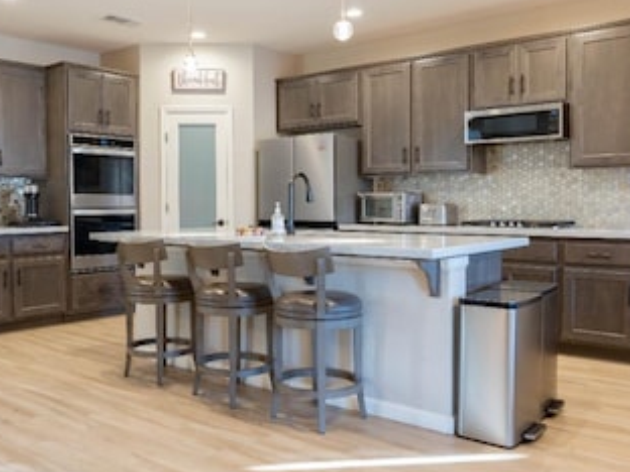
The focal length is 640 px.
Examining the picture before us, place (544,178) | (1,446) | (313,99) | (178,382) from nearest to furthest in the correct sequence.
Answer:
(1,446) < (178,382) < (544,178) < (313,99)

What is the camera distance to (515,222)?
18.1 feet

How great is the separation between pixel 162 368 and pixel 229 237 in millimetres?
941

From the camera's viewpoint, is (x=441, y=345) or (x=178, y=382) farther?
(x=178, y=382)

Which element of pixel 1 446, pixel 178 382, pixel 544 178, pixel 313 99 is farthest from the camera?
pixel 313 99

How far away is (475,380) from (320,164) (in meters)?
3.41

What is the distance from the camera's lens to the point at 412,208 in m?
6.22

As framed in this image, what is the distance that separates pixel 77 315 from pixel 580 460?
15.3 feet

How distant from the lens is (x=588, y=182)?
542cm

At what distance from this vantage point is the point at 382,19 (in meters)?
5.91

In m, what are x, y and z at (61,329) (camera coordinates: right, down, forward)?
(-2.34, 0.86, 5.74)

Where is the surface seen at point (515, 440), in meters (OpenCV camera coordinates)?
(0.94, 0.97, 3.15)

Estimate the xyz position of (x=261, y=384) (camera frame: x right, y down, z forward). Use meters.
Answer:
(-0.35, 0.94, 4.10)

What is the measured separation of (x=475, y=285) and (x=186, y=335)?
6.81 feet

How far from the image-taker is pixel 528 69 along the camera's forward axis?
17.6 ft

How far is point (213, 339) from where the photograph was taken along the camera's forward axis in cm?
431

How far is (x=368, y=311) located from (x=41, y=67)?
440 centimetres

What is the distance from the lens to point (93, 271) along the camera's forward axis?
618 centimetres

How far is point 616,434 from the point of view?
336cm

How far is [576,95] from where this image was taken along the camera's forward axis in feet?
16.9

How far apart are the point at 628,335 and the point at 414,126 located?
248 cm

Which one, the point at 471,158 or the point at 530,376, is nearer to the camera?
the point at 530,376
